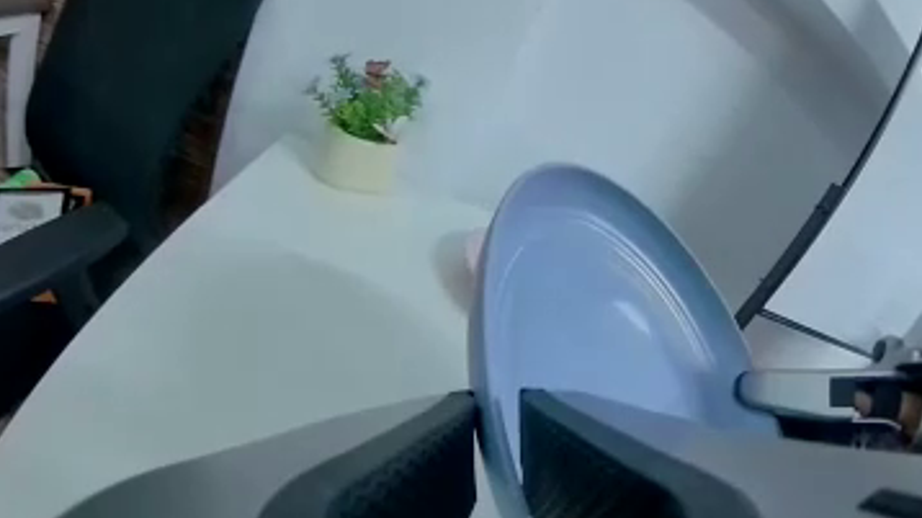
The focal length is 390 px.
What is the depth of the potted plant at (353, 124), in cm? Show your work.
Actual span ≈ 17.9 cm
Edges: (333, 183), (377, 59)
Span in pixels = sqrt((377 - 333)^2 + (183 - 59)^2) = 132 px
Depth = focal length * actual span / span in pixels = 390 * 17.9 / 132 = 52.9 cm
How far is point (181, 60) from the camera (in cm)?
50.8
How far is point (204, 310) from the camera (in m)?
0.257
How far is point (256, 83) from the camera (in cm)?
57.3
